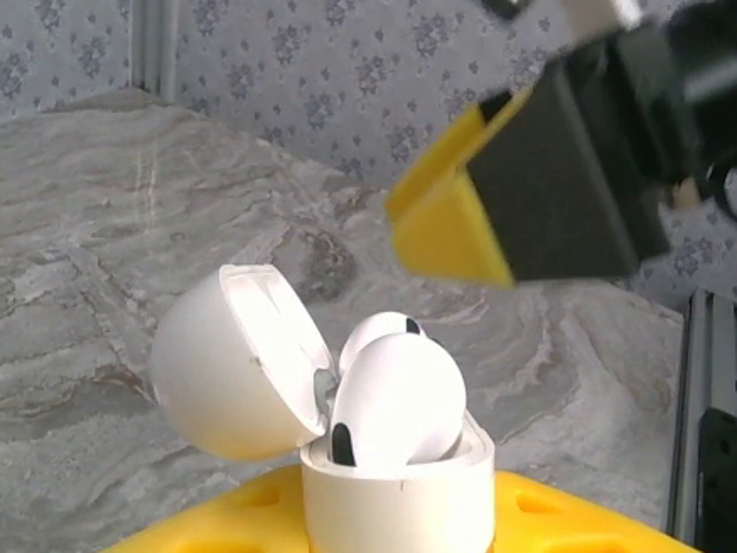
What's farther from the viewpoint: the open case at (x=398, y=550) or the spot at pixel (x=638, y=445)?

The spot at pixel (x=638, y=445)

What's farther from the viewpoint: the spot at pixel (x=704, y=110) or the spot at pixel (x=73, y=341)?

The spot at pixel (x=73, y=341)

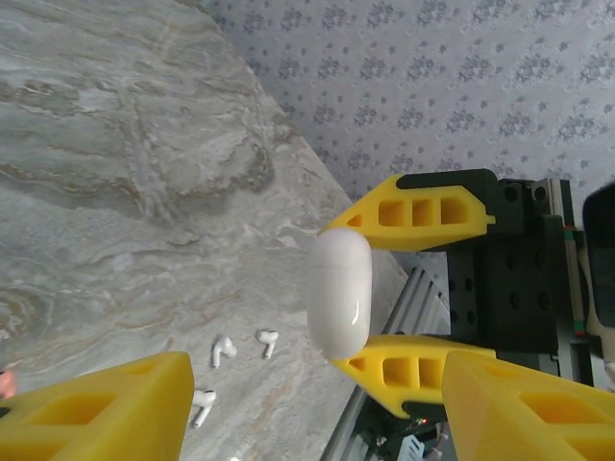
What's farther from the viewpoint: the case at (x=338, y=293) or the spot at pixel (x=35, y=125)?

The spot at pixel (x=35, y=125)

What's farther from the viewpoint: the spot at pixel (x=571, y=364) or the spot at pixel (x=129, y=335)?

The spot at pixel (x=129, y=335)

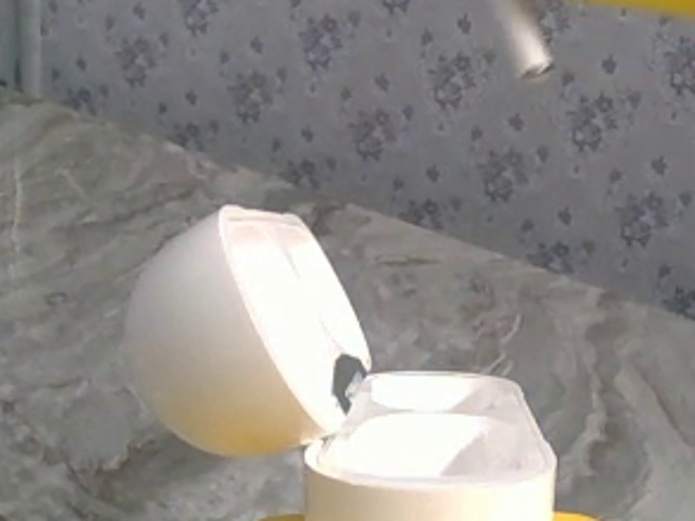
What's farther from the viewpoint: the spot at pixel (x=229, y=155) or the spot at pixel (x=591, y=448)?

The spot at pixel (x=229, y=155)

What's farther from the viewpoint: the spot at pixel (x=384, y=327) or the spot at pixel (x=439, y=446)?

The spot at pixel (x=384, y=327)

